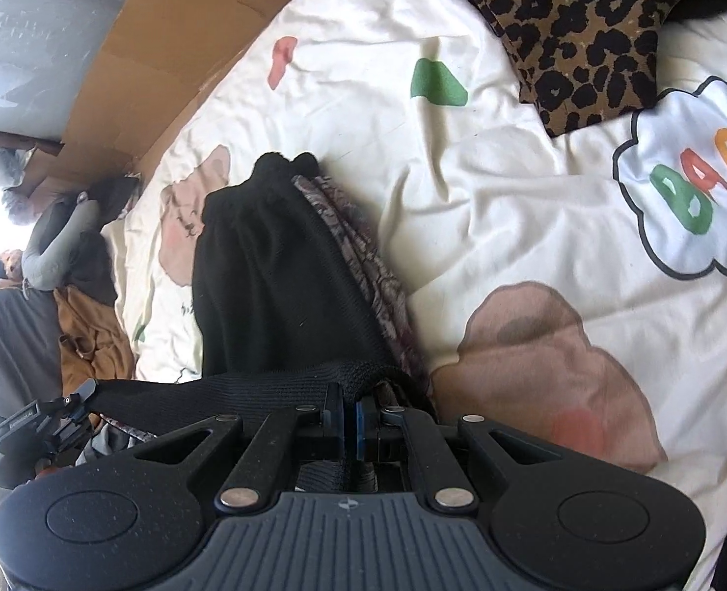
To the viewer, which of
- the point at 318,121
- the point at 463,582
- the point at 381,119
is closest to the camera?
the point at 463,582

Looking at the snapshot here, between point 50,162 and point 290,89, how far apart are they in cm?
68.8

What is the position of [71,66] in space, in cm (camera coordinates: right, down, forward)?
(-52.4, -42.8, 40.7)

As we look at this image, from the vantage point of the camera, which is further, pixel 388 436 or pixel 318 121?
pixel 318 121

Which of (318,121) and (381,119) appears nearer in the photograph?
(381,119)

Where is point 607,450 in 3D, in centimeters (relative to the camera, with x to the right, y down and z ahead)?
(12.1, 7.4, 13.9)

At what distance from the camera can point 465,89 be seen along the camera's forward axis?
0.797 ft

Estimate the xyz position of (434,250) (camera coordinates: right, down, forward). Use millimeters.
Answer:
(50, -31, 254)

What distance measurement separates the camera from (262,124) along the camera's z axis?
0.402 m

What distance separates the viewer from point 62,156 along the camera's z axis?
1.962 ft

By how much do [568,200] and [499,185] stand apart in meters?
0.048

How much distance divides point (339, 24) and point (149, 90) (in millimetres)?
422

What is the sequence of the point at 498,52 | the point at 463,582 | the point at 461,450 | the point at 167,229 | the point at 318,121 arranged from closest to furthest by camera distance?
the point at 463,582, the point at 461,450, the point at 498,52, the point at 318,121, the point at 167,229

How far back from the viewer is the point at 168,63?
46.8 cm

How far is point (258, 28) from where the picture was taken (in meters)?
0.441

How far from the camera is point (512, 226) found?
0.726 ft

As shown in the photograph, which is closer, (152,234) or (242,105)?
(242,105)

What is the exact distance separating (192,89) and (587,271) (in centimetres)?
67.9

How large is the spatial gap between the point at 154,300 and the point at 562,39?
2.122 feet

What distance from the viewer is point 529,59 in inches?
7.80

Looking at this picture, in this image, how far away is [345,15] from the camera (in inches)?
12.67

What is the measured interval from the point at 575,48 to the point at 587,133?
0.062m

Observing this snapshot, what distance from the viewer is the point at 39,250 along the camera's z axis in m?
0.626
